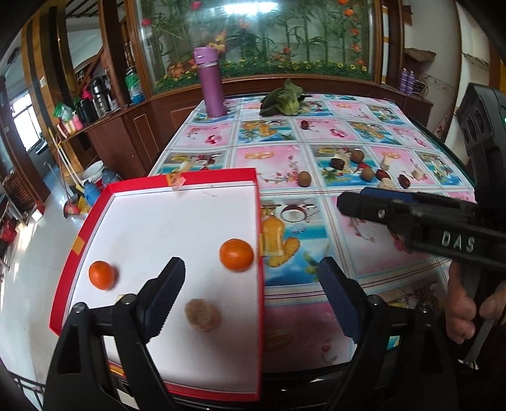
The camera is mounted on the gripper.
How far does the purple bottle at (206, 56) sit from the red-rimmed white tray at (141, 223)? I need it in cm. 44.8 cm
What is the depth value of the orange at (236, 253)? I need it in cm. 17.1 cm
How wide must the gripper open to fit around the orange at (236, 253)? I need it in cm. 3.1 cm
